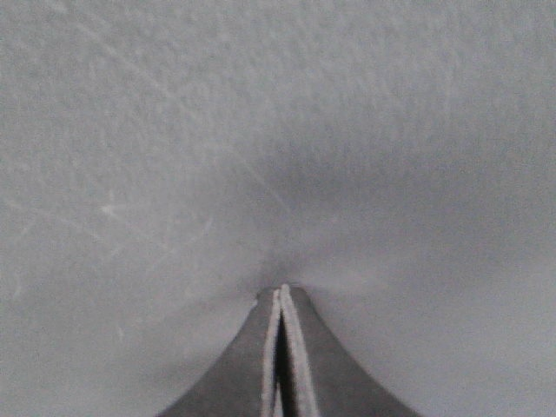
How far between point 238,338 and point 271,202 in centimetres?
3.4

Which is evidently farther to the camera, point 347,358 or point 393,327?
point 393,327

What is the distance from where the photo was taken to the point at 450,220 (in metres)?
0.11

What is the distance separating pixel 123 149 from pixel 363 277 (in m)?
0.07

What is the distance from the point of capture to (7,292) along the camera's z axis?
115mm

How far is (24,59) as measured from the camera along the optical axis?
9.1 centimetres

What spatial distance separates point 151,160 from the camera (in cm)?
10.1

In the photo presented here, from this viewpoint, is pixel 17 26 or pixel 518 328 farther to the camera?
pixel 518 328

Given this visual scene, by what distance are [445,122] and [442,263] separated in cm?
3.7

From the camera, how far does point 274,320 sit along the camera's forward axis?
3.67 inches

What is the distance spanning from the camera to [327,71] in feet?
0.31

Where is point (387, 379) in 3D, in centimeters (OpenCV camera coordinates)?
(3.3, 5.6, 13.4)

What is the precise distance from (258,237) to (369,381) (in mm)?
48

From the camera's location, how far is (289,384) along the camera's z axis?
79 mm

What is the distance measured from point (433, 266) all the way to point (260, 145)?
5.6 cm

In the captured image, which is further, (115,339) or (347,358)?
(115,339)

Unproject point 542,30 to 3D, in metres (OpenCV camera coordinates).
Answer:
(0.054, -0.035, 0.089)

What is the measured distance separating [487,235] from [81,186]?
102mm

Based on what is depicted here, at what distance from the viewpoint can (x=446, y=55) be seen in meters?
0.09

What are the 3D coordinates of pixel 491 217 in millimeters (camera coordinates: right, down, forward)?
(53, 5, 107)

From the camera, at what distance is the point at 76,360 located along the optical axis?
12.7 cm
